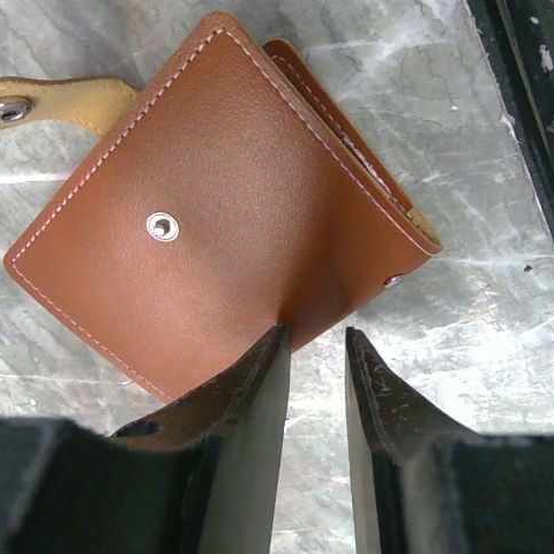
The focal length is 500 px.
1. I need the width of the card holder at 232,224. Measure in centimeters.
7.8
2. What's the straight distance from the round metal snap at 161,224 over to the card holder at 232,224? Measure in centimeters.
2.0
